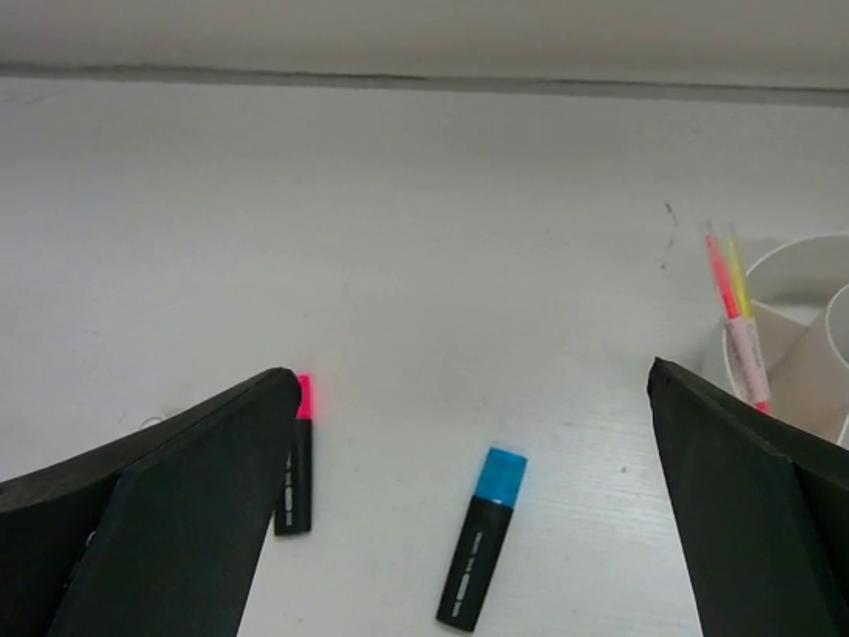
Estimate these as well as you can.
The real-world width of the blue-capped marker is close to 25 mm.
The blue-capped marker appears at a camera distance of 373 mm.
